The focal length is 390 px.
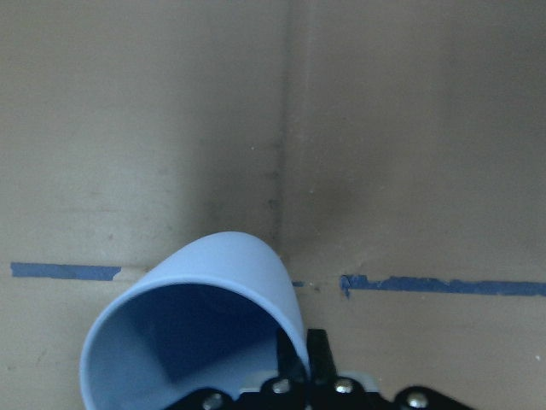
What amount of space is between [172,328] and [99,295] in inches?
3.89

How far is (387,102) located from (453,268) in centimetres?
12.0

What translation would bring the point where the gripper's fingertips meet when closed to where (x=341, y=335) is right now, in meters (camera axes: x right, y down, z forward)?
(0.033, 0.032, 0.113)

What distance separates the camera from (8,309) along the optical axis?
0.270 m

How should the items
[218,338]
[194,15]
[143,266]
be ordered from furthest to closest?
[143,266]
[194,15]
[218,338]

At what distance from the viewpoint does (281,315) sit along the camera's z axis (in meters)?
0.134

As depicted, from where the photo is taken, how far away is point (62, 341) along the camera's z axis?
274mm

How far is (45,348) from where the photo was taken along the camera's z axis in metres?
0.274

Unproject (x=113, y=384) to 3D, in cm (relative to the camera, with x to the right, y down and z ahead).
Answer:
(-6.2, 6.8, 14.8)

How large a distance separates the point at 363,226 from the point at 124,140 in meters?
0.165

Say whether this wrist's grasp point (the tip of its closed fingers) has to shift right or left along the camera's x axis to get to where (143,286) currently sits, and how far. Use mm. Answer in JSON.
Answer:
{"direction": "left", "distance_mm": 56}

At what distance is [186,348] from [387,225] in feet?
0.482

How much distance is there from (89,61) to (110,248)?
0.392 feet

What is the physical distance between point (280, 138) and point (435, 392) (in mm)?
176

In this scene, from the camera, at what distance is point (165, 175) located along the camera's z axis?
25.5cm

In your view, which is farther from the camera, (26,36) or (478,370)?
(478,370)

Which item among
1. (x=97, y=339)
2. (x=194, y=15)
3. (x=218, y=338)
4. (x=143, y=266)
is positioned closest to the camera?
(x=97, y=339)

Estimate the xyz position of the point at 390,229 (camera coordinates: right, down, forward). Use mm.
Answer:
(75, 16, 262)

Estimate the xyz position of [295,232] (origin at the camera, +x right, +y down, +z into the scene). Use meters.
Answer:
(0.013, 0.019, 0.262)

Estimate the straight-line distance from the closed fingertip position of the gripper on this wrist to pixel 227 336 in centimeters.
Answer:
7.1

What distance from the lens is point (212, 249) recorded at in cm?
17.9

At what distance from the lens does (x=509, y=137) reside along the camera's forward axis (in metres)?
0.252

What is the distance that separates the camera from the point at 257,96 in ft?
0.813

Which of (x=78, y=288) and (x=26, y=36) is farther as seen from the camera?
(x=78, y=288)

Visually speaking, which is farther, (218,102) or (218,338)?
(218,102)

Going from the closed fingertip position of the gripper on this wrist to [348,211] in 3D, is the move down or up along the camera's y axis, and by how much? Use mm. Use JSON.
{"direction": "up", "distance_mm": 54}

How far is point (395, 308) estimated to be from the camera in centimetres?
27.1
